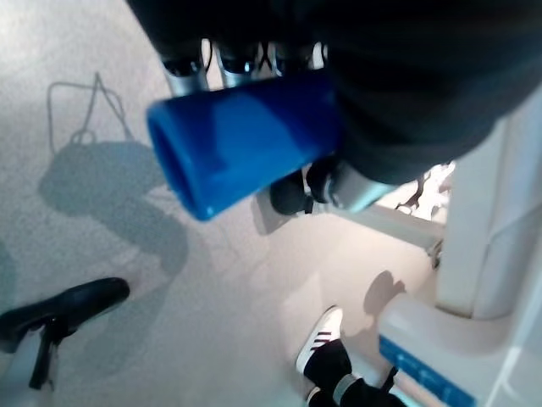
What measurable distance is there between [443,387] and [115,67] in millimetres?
643

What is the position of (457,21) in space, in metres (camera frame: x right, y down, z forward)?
(0.029, -0.032, 0.043)

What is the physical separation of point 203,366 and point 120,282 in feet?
1.29

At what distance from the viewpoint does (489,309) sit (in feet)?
0.84

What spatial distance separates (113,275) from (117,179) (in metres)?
0.20

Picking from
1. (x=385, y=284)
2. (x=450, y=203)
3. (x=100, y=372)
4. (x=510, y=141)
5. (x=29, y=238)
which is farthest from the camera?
(x=385, y=284)

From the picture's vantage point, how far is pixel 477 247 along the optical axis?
0.801 ft

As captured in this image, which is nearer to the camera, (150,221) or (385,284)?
(150,221)

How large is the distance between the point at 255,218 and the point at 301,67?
0.62 m

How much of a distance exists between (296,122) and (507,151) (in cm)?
19.1

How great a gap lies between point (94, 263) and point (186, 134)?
21.78 inches

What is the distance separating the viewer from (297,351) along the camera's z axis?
3.431ft

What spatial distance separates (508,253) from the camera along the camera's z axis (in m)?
0.22

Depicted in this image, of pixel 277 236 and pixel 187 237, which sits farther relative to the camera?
pixel 277 236

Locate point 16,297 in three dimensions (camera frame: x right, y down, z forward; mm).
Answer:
(-440, 136, 449)

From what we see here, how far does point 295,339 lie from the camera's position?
1.02 m

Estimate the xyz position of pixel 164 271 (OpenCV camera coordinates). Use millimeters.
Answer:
(-254, 124, 607)

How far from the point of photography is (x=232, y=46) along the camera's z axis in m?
0.09

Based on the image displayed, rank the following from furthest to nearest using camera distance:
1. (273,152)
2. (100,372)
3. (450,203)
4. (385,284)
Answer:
(385,284) → (100,372) → (450,203) → (273,152)

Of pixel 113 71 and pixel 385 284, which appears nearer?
pixel 113 71

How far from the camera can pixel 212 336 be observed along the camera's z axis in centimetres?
75.1

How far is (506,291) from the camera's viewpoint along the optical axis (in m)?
0.24

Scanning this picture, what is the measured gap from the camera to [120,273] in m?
0.55
